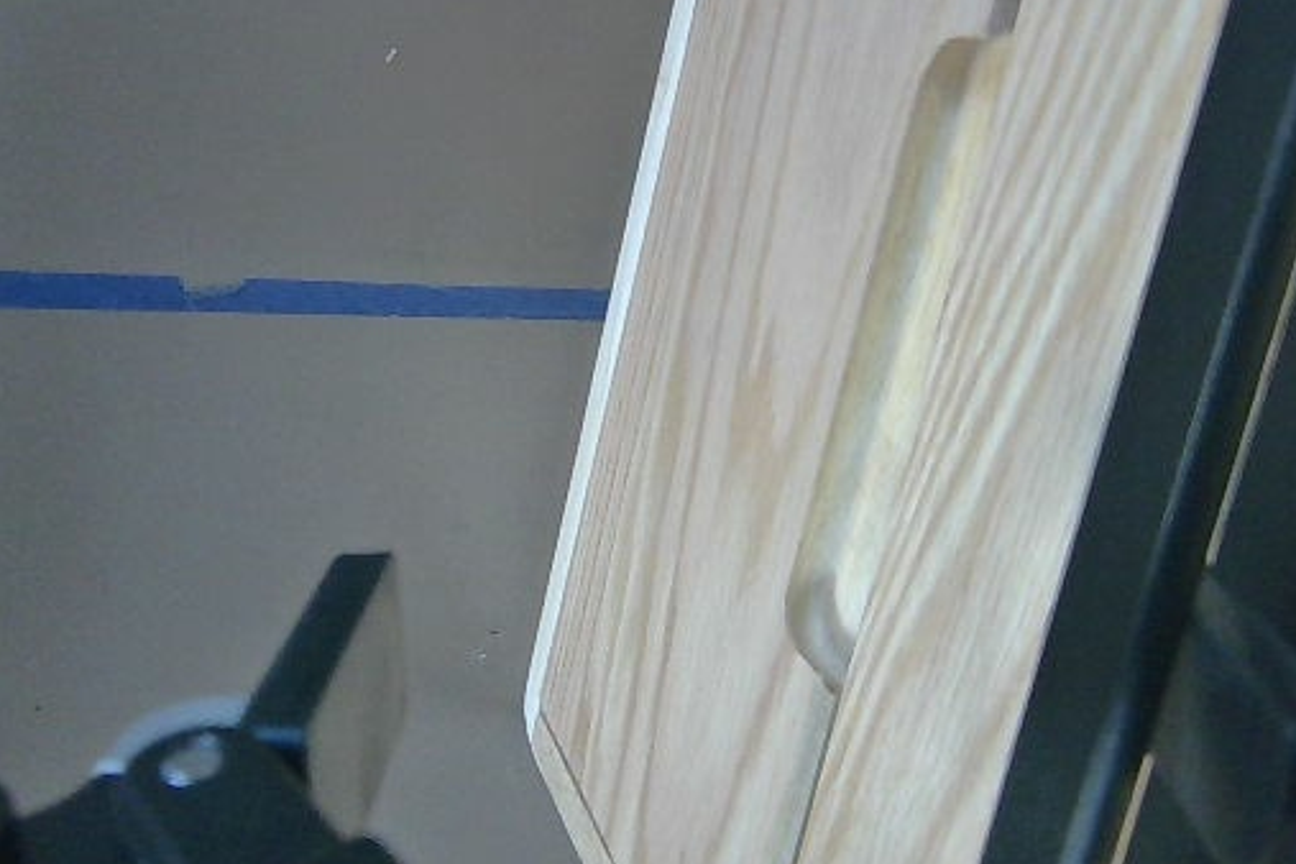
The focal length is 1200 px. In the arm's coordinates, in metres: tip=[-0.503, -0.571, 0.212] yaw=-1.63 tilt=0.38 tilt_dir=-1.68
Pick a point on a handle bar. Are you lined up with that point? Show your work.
Handle bar: at (1212, 348)
Spot straight below the gripper: (457, 282)
Gap right in the picture: about 0.031 m
Gap up in the picture: about 0.040 m, ignoring height (the point only appears below the landing spot because of the viewpoint)
Picture right, in the arm's axes = (cos(yaw), sin(yaw)) = (cos(-1.63), sin(-1.63)) = (-0.059, -0.998)
Picture up, in the arm's axes = (-sin(yaw), cos(yaw)) = (0.998, -0.059)
Move = gap right * picture right + gap up * picture up = 0.031 * (-0.059, -0.998) + 0.040 * (0.998, -0.059) = (0.038, -0.033) m
New position = tip + move = (-0.503, -0.571) + (0.038, -0.033) = (-0.465, -0.604) m
Length of the move = sqrt(0.038^2 + (-0.033)^2) = 0.050 m
Lined up (within 0.02 m)? 0.050 >= 0.02, so no
